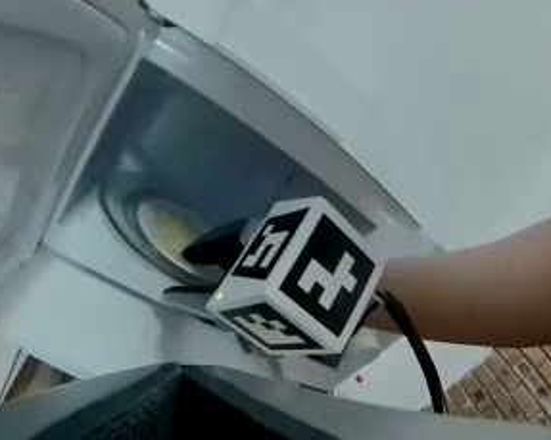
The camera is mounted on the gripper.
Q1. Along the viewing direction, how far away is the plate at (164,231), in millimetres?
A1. ~324 millimetres

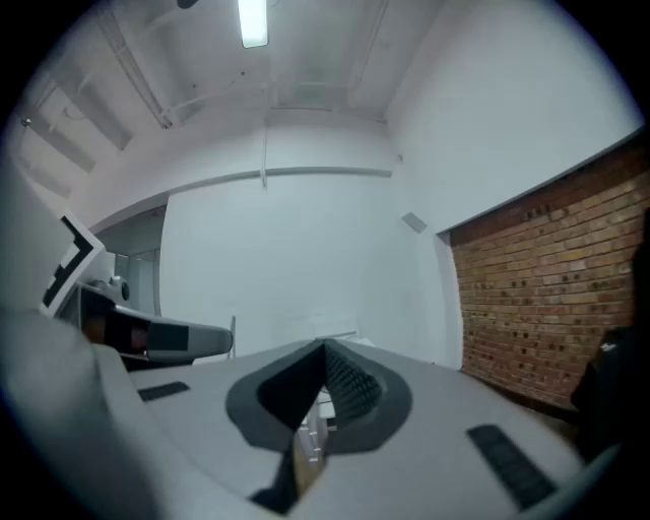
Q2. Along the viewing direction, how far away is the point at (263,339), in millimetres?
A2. ~968 millimetres

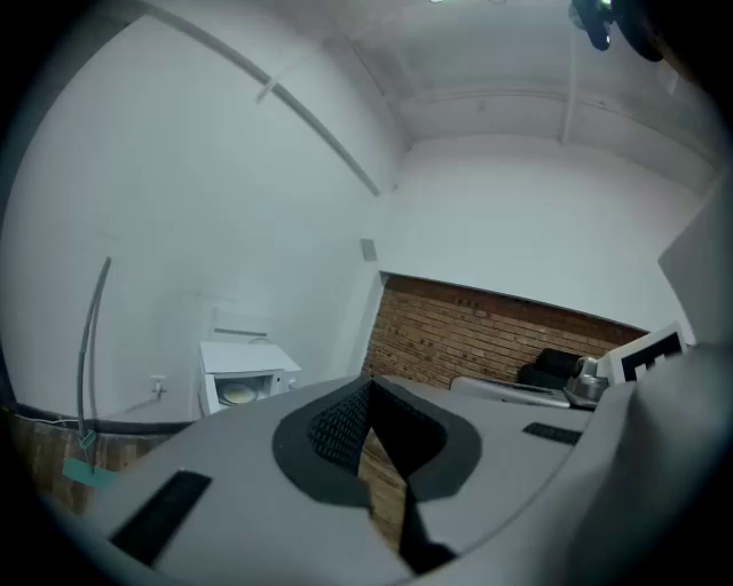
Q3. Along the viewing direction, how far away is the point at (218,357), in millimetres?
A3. ~569 millimetres

